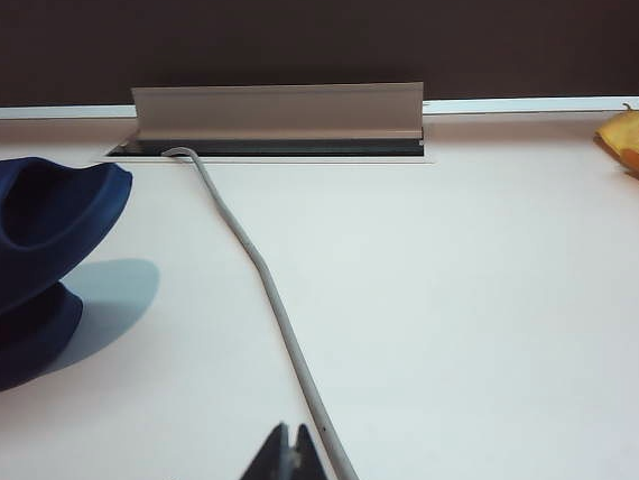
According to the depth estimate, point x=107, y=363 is 12.6 in from the camera.
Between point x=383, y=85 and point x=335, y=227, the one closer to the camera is point x=335, y=227.
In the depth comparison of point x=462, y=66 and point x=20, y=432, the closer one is point x=20, y=432.
